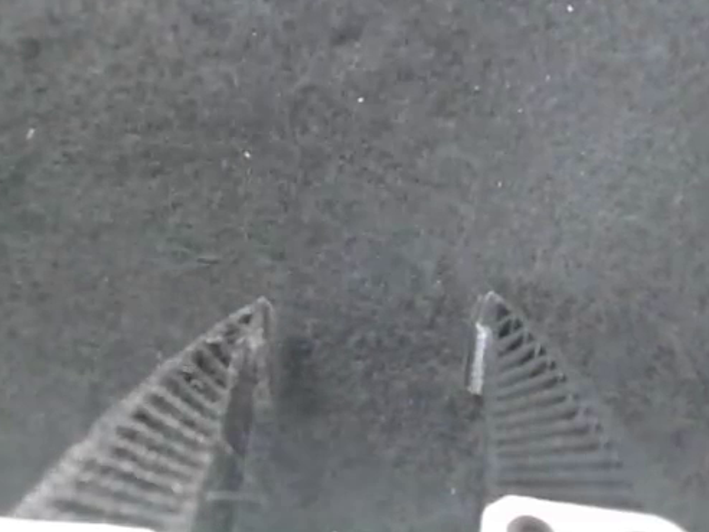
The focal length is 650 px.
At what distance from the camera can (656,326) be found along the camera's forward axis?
0.422 feet

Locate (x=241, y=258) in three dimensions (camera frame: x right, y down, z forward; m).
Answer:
(-0.022, -0.001, 0.128)

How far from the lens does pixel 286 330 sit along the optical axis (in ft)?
0.425

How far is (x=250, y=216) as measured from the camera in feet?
0.419

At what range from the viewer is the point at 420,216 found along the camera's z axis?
12.7cm

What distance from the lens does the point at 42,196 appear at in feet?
0.419

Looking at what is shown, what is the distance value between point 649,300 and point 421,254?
0.044 metres

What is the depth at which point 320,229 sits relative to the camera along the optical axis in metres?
0.128

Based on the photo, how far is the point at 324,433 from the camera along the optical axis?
13.1 centimetres

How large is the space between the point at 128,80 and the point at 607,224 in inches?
3.81

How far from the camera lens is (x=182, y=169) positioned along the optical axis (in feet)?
0.417

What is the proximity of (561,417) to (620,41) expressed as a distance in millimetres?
74

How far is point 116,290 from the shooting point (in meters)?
0.129

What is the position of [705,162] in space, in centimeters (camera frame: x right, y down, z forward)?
(6.7, -2.0, 12.6)

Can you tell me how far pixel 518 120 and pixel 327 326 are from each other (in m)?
0.054

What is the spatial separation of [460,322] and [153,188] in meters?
0.066

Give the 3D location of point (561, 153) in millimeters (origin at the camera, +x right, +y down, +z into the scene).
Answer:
(40, -22, 126)
